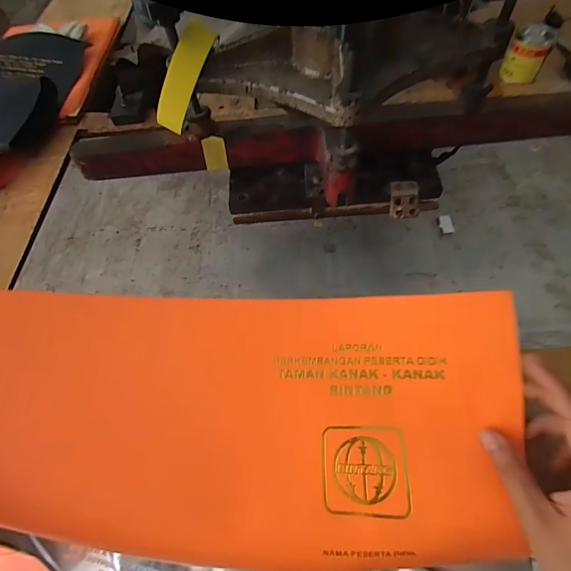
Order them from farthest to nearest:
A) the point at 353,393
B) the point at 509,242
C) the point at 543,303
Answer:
the point at 509,242 → the point at 543,303 → the point at 353,393

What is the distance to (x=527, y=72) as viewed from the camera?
519mm

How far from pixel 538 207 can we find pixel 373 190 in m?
0.239

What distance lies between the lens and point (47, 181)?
509mm

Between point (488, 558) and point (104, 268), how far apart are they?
0.459 meters

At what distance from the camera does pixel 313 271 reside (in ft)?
1.290

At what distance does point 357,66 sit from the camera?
21.2cm

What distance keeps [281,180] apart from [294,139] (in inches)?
1.54

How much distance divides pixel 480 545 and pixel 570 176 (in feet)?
1.410

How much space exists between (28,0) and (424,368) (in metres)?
1.378

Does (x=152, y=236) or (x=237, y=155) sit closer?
(x=237, y=155)

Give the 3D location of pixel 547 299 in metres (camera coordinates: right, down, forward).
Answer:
(0.266, 0.015, 0.350)

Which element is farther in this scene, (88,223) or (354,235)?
(88,223)

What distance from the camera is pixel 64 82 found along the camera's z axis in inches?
24.90

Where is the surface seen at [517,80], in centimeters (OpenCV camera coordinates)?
(35.9, -31.7, 53.4)

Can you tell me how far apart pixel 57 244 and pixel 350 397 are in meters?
0.404

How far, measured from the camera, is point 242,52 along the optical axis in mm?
261

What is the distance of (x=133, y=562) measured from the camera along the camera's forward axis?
479 mm

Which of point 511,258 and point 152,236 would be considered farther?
point 152,236

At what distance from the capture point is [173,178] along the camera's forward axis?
0.494 metres

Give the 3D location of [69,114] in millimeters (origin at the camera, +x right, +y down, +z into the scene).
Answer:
(-358, -284, 572)

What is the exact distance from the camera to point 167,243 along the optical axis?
42.7cm

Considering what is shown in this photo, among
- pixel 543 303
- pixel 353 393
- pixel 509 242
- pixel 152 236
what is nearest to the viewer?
pixel 353 393
